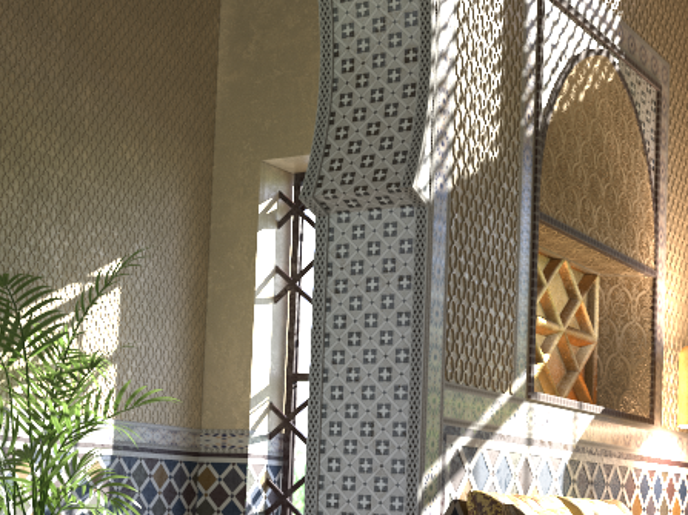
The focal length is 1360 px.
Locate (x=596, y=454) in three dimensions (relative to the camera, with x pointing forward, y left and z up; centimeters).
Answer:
(952, -175, -137)

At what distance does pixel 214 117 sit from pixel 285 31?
1167mm

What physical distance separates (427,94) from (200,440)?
24.1ft

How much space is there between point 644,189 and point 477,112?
2.95 meters

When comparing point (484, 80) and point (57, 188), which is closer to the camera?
point (484, 80)

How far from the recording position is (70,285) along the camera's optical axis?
12440 mm

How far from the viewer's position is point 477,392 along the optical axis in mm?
7889

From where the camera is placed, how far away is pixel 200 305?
1417 centimetres

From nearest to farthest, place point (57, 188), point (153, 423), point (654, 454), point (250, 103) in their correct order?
1. point (654, 454)
2. point (57, 188)
3. point (153, 423)
4. point (250, 103)

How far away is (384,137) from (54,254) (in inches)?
219

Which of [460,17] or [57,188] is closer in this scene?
[460,17]

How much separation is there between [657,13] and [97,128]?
203 inches

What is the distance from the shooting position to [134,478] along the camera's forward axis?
13051mm

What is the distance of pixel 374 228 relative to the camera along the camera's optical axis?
7544 mm

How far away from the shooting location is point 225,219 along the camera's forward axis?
14.3 metres

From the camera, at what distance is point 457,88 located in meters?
7.87

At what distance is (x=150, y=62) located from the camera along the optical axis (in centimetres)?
1370

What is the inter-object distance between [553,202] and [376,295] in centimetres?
202

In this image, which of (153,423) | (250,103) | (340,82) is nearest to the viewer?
(340,82)

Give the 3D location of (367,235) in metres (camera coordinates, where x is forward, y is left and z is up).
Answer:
(7.56, -0.12, 0.11)

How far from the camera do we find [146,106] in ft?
44.6

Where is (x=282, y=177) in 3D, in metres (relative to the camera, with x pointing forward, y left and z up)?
(14.56, 0.66, 0.84)

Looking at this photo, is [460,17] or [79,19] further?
[79,19]
